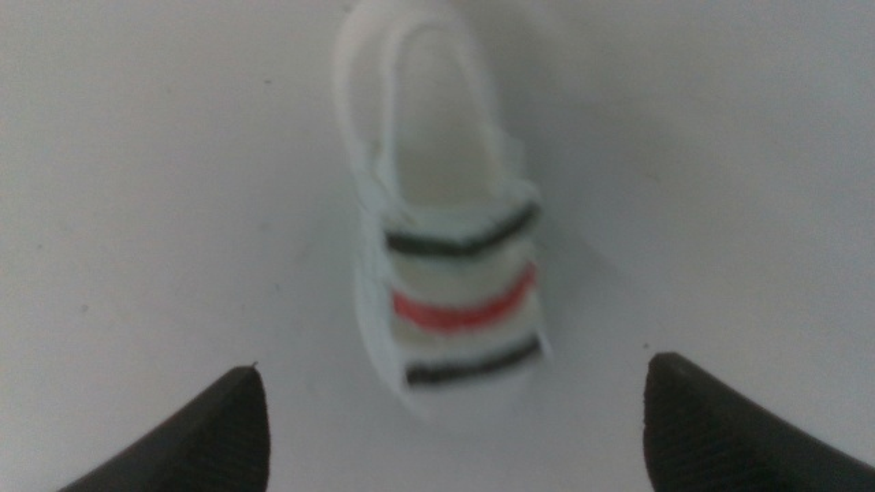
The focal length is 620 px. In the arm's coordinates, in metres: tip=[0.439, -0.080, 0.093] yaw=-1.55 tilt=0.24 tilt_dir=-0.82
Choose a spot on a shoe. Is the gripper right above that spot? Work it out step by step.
Shoe: at (445, 233)
Spot straight below the gripper: (419, 306)
Offset right in the image ~ 0.008 m
Offset up in the image ~ 0.020 m
Image right, in the arm's axes = (cos(yaw), sin(yaw)) = (cos(-1.55), sin(-1.55)) = (0.021, -1.000)
Image up, in the arm's axes = (-sin(yaw), cos(yaw)) = (1.000, 0.021)
Move = offset right * image right + offset up * image up = 0.008 * (0.021, -1.000) + 0.020 * (1.000, 0.021) = (0.020, -0.008) m
Goal = tip + move = (0.439, -0.080) + (0.020, -0.008) = (0.459, -0.088) m
Length of the move = sqrt(0.020**2 + (-0.008)**2) = 0.022 m
Lined up (within 0.02 m)? 0.022 >= 0.02, so no
